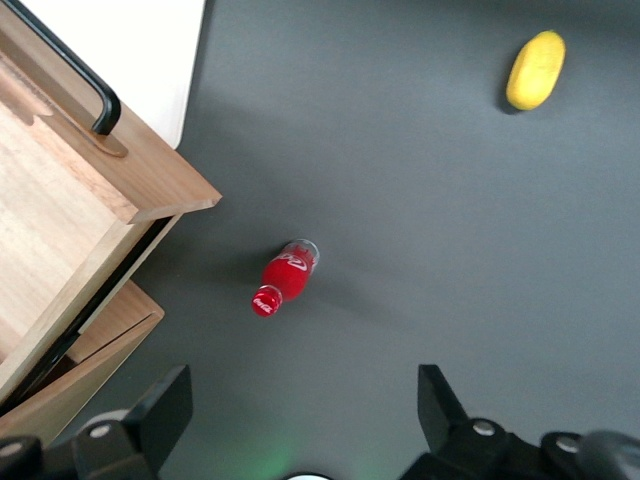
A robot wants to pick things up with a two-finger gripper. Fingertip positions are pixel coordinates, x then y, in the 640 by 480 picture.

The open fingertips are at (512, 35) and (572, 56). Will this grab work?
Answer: Yes

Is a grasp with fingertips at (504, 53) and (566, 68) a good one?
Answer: Yes

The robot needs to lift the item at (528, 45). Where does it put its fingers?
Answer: [[527, 35], [535, 110]]

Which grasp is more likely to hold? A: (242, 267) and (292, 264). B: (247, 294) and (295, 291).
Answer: B

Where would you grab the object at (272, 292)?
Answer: [[252, 281], [290, 306]]

